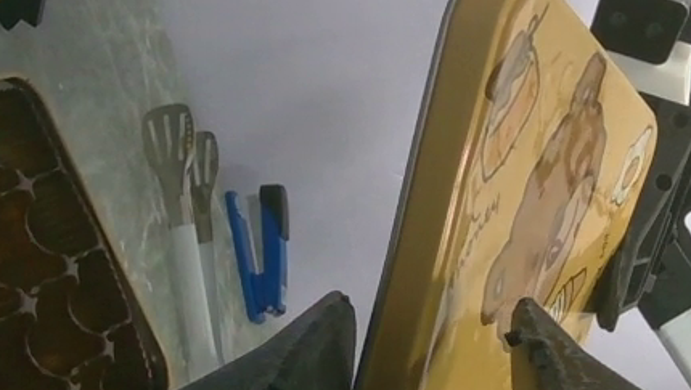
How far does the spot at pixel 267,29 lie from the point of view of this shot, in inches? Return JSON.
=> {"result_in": 32.0}
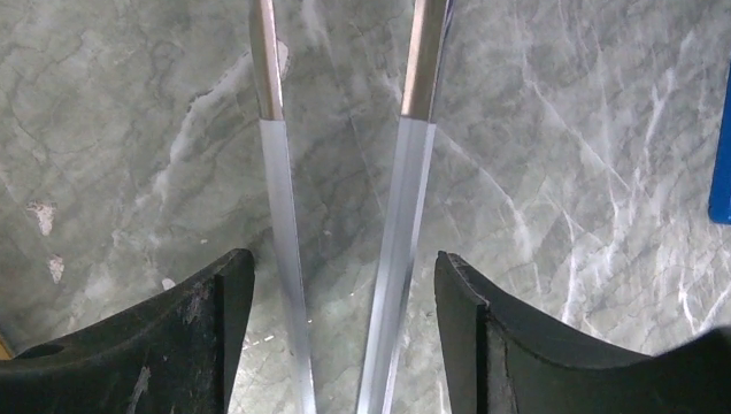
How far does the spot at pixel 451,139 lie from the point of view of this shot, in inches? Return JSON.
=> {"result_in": 6.4}
